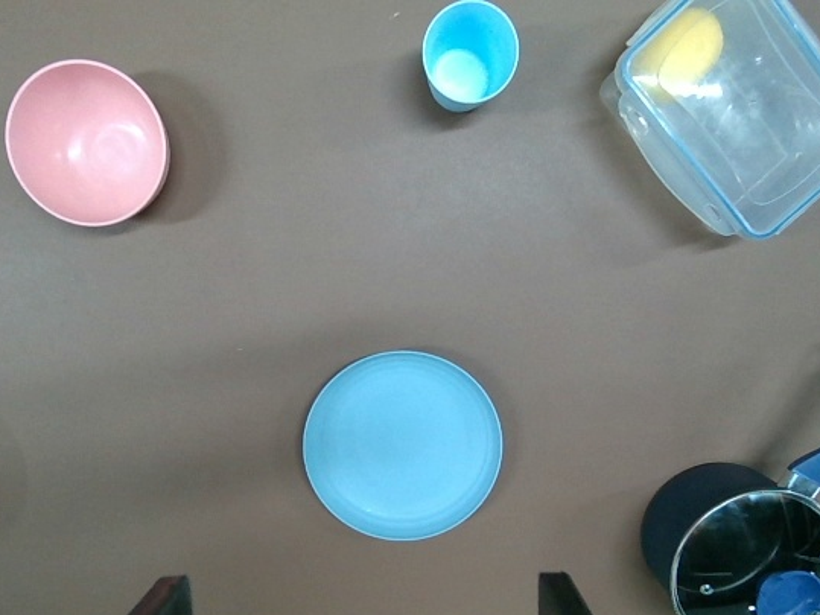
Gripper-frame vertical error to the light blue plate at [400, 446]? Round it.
Down by 7 cm.
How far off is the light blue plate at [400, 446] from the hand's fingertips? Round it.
45 cm.
